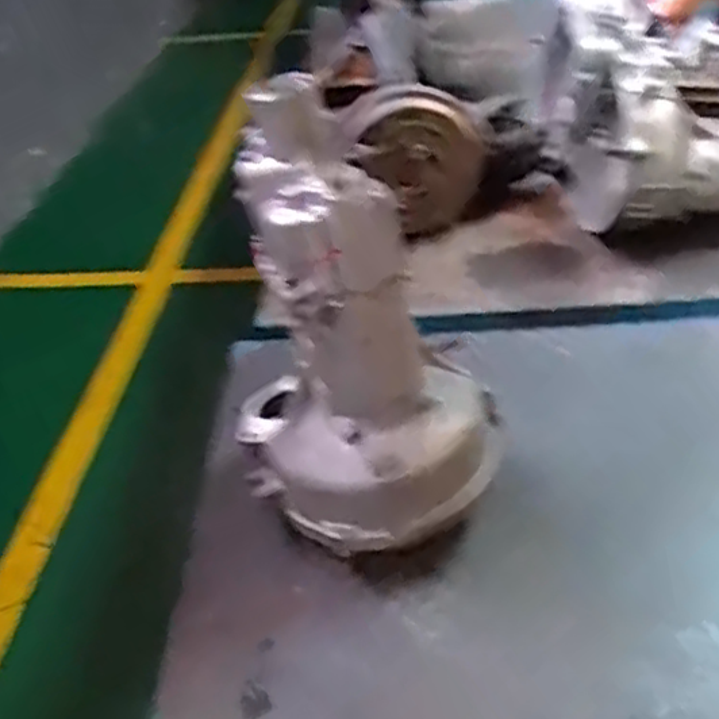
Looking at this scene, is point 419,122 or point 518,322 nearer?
point 518,322

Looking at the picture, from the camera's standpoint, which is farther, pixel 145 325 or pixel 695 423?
pixel 145 325

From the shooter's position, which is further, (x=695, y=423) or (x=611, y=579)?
(x=695, y=423)

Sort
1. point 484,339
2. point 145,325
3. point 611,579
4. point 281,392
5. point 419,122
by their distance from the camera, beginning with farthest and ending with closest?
1. point 145,325
2. point 419,122
3. point 484,339
4. point 281,392
5. point 611,579

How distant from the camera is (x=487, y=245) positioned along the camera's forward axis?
1605 mm

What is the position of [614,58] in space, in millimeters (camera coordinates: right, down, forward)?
(416, -491, 1438)

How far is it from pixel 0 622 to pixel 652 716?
4.550 feet

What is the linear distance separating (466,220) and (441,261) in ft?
0.425

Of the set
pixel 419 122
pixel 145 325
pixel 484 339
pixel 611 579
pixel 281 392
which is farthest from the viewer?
pixel 145 325

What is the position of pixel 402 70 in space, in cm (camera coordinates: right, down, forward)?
(9.7, -66.0, 200.7)

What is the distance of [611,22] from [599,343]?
1110 mm

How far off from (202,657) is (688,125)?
3.568 ft

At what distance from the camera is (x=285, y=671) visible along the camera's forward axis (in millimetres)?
855

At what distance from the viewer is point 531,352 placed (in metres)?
1.268

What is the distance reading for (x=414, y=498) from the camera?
93.7 centimetres

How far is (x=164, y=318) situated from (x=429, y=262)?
1083mm

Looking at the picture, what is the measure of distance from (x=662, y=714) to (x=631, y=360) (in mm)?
581

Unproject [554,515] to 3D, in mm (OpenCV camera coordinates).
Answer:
(222, 178, 1018)

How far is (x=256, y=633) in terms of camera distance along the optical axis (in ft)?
2.881

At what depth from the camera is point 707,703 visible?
83.7 cm

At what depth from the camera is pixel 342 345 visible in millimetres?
859

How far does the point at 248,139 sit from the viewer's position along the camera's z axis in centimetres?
81.9

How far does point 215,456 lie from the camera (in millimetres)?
1103
